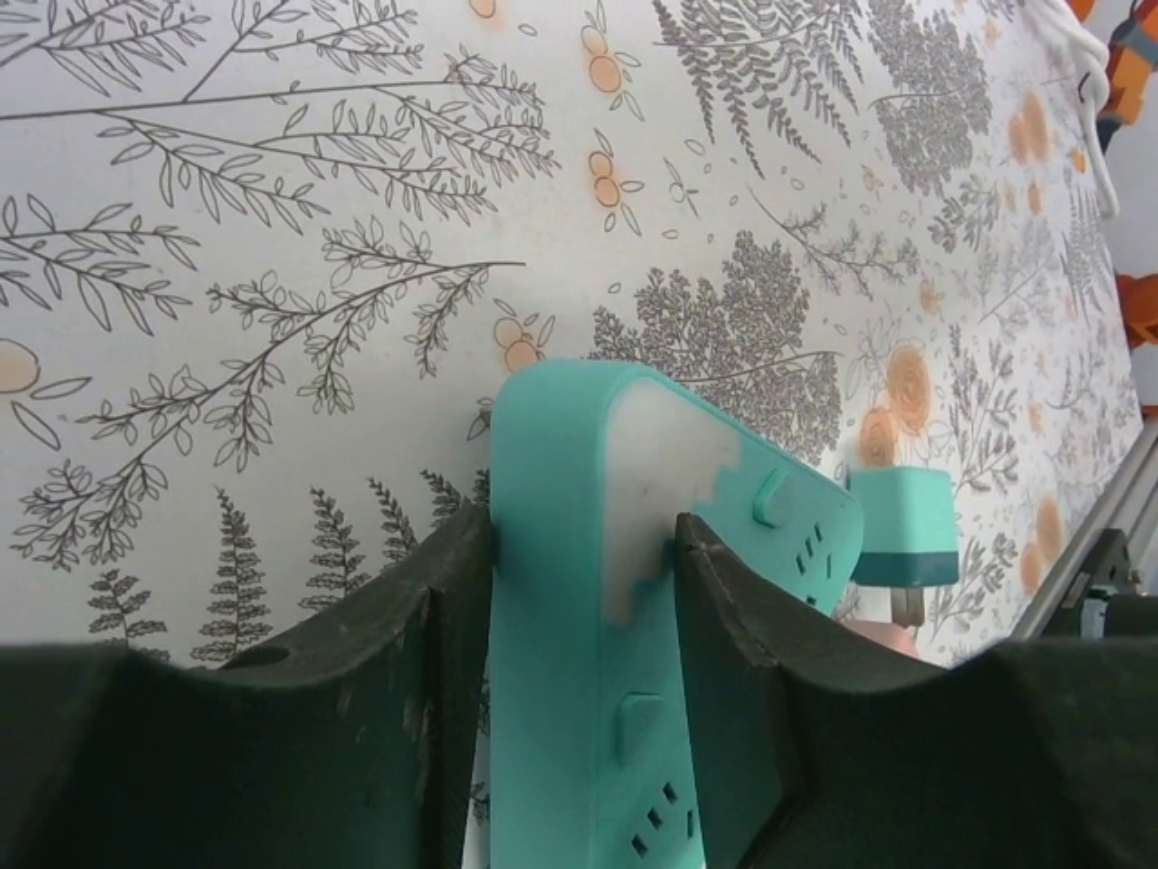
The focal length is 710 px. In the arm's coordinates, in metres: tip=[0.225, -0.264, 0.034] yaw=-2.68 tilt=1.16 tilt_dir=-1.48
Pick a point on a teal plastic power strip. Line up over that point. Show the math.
Teal plastic power strip: pixel (625, 453)
Where the gripper would land: (578, 525)
Offset right in the picture ≈ -0.006 m (measured parallel to the ground, though from here the point appears right of the landing spot)
Offset up in the picture ≈ 0.013 m
Picture right, in the arm's axes = (cos(yaw), sin(yaw)) = (cos(-2.68), sin(-2.68)) = (-0.895, -0.445)
Picture up, in the arm's axes = (-sin(yaw), cos(yaw)) = (0.445, -0.895)
Move = offset right × picture right + offset up × picture up = -0.006 × (-0.895, -0.445) + 0.013 × (0.445, -0.895) = (0.011, -0.009) m
Target = tip + move = (0.225, -0.264) + (0.011, -0.009) = (0.236, -0.273) m
Length of the move = √(0.011² + (-0.009)²) = 0.014 m
Lined up already (within 0.02 m)? 0.014 < 0.02, so yes
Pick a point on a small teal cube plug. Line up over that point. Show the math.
Small teal cube plug: pixel (901, 544)
Where the gripper would land: (578, 525)
Offset right in the picture ≈ 0.160 m
Offset up in the picture ≈ -0.004 m
Picture right, in the arm's axes = (cos(yaw), sin(yaw)) = (cos(-2.68), sin(-2.68)) = (-0.895, -0.445)
Picture up, in the arm's axes = (-sin(yaw), cos(yaw)) = (0.445, -0.895)
Move = offset right × picture right + offset up × picture up = 0.160 × (-0.895, -0.445) + (-0.004) × (0.445, -0.895) = (-0.145, -0.068) m
Target = tip + move = (0.225, -0.264) + (-0.145, -0.068) = (0.080, -0.332) m
Length of the move = √((-0.145)² + (-0.068)²) = 0.160 m
Lined up already (within 0.02 m)? 0.160 ≥ 0.02, so no
